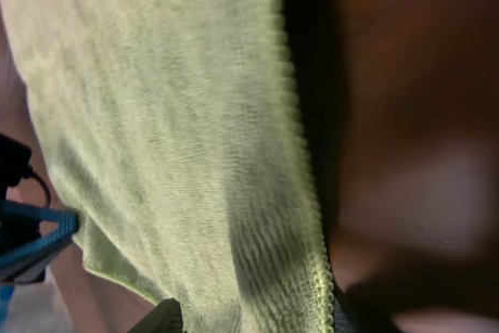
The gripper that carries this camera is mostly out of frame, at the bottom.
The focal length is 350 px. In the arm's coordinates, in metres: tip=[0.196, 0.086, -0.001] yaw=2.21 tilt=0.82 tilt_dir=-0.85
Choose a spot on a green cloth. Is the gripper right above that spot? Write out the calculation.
Green cloth: pixel (156, 76)
Spot straight below the gripper: (290, 296)
Offset right in the picture ≈ -0.076 m
Offset up in the picture ≈ 0.053 m
Picture right, in the arm's axes = (cos(yaw), sin(yaw)) = (cos(2.21), sin(2.21)) = (-0.597, 0.803)
Picture up, in the arm's axes = (-sin(yaw), cos(yaw)) = (-0.803, -0.597)
Move = offset right × picture right + offset up × picture up = -0.076 × (-0.597, 0.803) + 0.053 × (-0.803, -0.597) = (0.003, -0.093) m
Goal = tip + move = (0.196, 0.086) + (0.003, -0.093) = (0.199, -0.007) m
Distance to move = √(0.003² + (-0.093)²) = 0.093 m
Lined up (within 0.02 m)? 0.093 ≥ 0.02, so no
